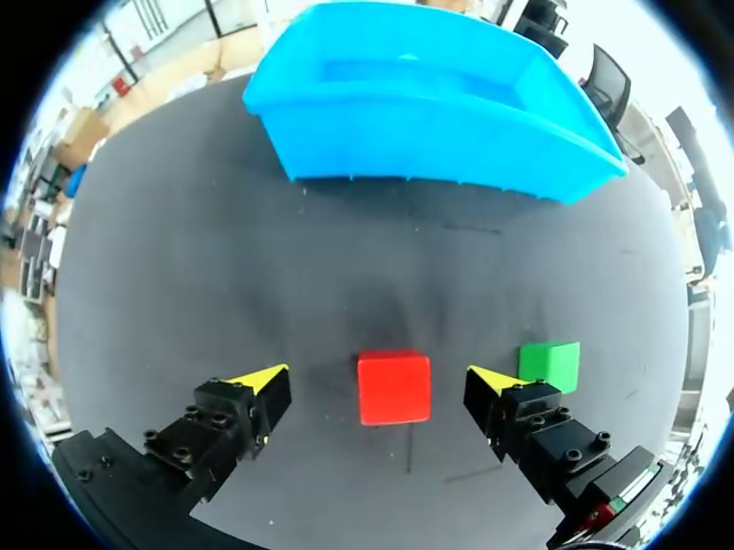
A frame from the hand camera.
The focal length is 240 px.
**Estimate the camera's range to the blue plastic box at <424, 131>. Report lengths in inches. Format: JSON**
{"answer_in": 3.8}

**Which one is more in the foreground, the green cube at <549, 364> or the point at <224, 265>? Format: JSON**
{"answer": "green cube at <549, 364>"}

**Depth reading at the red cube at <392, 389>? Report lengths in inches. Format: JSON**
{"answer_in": 3.6}

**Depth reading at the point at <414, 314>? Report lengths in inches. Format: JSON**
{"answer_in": 5.0}

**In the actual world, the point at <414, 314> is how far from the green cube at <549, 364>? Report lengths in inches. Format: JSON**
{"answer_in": 3.2}

